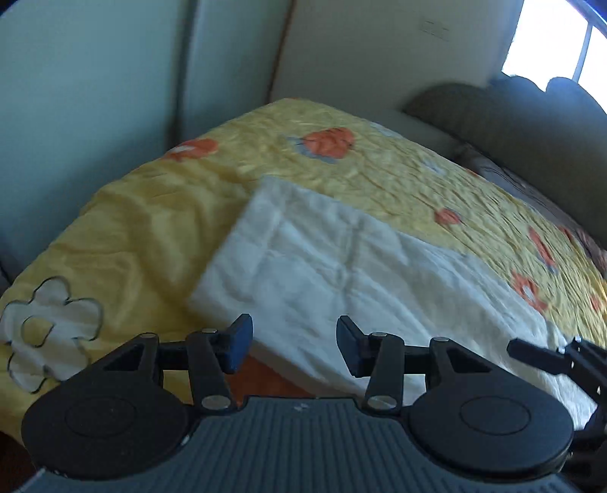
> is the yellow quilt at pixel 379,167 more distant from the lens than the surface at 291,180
yes
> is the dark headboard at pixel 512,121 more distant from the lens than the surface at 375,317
yes
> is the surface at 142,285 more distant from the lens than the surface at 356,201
no
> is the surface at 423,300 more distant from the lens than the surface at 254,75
no
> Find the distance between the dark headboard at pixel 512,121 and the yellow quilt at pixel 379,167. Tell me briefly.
Roughly 50.6 inches in a straight line.
